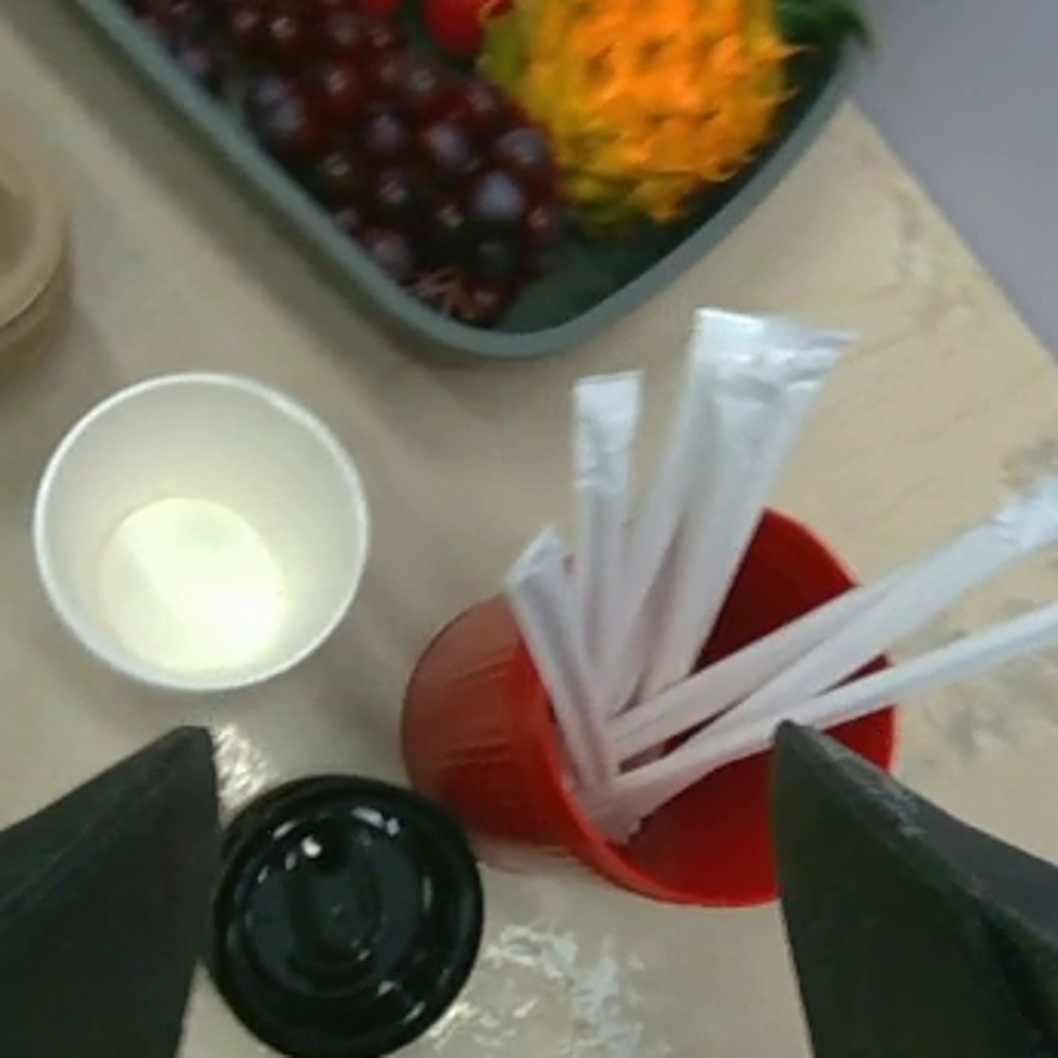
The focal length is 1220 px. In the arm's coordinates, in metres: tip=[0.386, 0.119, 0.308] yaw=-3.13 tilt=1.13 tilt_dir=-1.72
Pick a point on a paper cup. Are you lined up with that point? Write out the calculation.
Paper cup: at (204, 518)
Going straight down, the gripper lands at: (251, 830)
Offset right in the picture: about -0.019 m
Offset up in the picture: about 0.104 m
Picture right, in the arm's axes = (cos(yaw), sin(yaw)) = (cos(-3.13), sin(-3.13)) = (-1.000, -0.012)
Picture up, in the arm's axes = (-sin(yaw), cos(yaw)) = (0.012, -1.000)
Move = offset right * picture right + offset up * picture up = -0.019 * (-1.000, -0.012) + 0.104 * (0.012, -1.000) = (0.020, -0.104) m
Target = tip + move = (0.386, 0.119) + (0.020, -0.104) = (0.406, 0.015) m
Length of the move = sqrt(0.020^2 + (-0.104)^2) = 0.106 m
Lined up (within 0.02 m)? 0.106 >= 0.02, so no
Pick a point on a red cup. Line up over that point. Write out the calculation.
Red cup: at (484, 748)
Going straight down, the gripper lands at: (251, 830)
Offset right in the picture: about 0.058 m
Offset up in the picture: about 0.021 m
Picture right, in the arm's axes = (cos(yaw), sin(yaw)) = (cos(-3.13), sin(-3.13)) = (-1.000, -0.012)
Picture up, in the arm's axes = (-sin(yaw), cos(yaw)) = (0.012, -1.000)
Move = offset right * picture right + offset up * picture up = 0.058 * (-1.000, -0.012) + 0.021 * (0.012, -1.000) = (-0.058, -0.022) m
Target = tip + move = (0.386, 0.119) + (-0.058, -0.022) = (0.328, 0.097) m
Length of the move = sqrt((-0.058)^2 + (-0.022)^2) = 0.062 m
Lined up before moving (within 0.02 m)? 0.062 >= 0.02, so no
